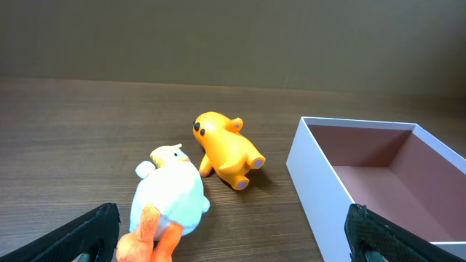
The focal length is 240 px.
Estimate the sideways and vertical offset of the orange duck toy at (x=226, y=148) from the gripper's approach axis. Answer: left: 0.9 cm, down: 8.8 cm
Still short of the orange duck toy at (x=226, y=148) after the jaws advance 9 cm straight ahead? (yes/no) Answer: yes
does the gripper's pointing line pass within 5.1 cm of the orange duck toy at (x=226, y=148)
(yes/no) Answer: no
